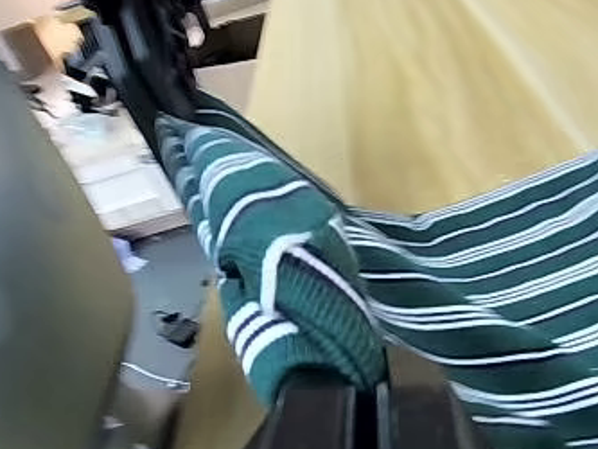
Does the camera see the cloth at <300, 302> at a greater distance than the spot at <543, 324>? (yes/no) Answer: No.
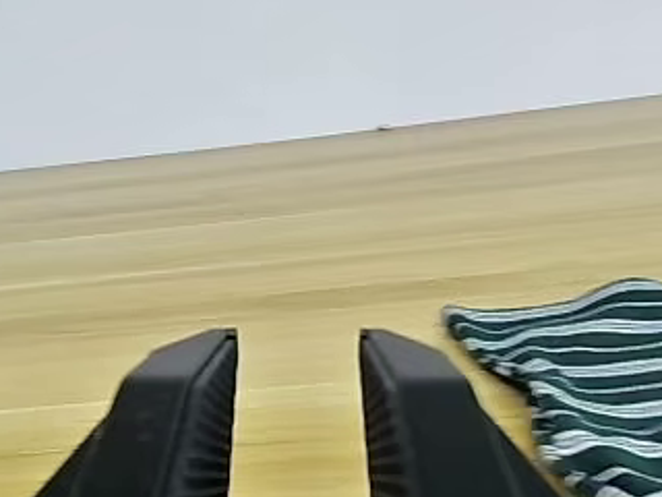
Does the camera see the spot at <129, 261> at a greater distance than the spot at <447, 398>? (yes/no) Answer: Yes.
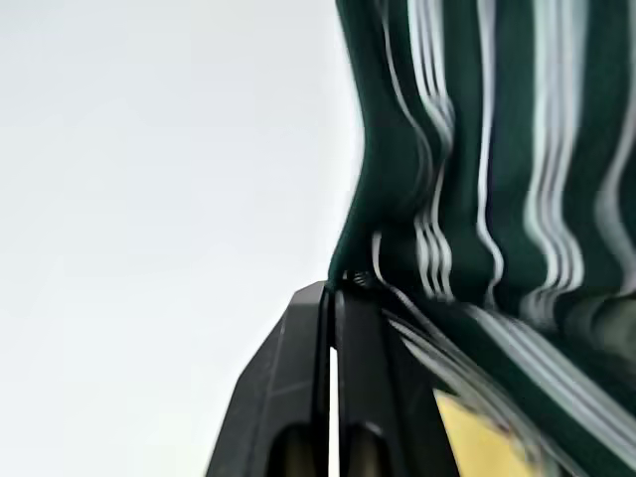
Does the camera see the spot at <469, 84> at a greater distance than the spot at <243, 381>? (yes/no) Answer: Yes.
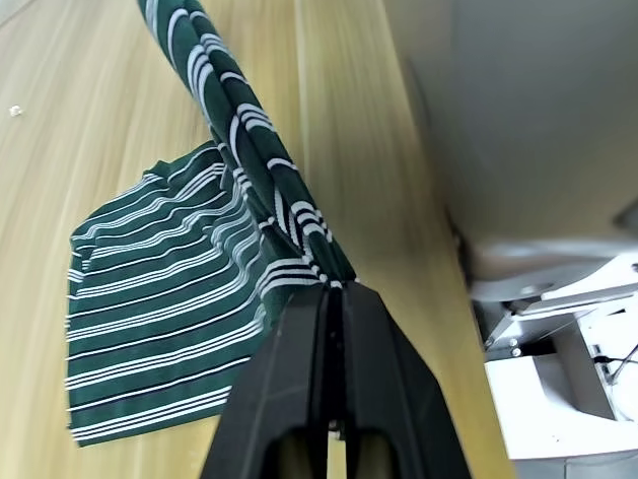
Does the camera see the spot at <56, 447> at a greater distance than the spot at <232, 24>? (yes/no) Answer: No.
